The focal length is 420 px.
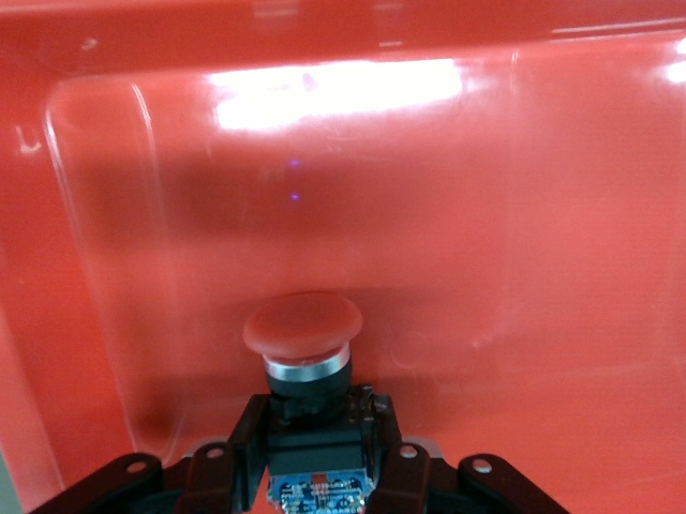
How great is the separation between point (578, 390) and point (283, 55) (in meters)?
0.17

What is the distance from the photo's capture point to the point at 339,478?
0.14m

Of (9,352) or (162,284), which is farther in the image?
(162,284)

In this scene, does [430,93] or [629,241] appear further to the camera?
[629,241]

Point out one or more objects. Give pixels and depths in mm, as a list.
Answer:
- red-capped button [302, 341]: 127 mm

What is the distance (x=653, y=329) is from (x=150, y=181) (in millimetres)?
200

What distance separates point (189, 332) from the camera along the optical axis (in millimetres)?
150

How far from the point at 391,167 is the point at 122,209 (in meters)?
0.09

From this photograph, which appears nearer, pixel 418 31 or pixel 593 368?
pixel 418 31

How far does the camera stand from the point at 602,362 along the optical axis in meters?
0.17

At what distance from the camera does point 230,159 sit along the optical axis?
0.445 feet

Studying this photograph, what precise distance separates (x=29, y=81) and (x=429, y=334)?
153mm

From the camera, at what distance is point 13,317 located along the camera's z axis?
0.12 m

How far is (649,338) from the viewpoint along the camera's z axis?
16.9 cm

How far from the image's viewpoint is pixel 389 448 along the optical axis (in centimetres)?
12.1

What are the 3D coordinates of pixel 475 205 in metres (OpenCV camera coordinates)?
(0.046, -0.020, 0.148)

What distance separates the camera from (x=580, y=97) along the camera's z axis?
0.14 m

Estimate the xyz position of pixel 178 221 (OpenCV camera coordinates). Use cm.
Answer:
(-5.6, -1.4, 13.9)
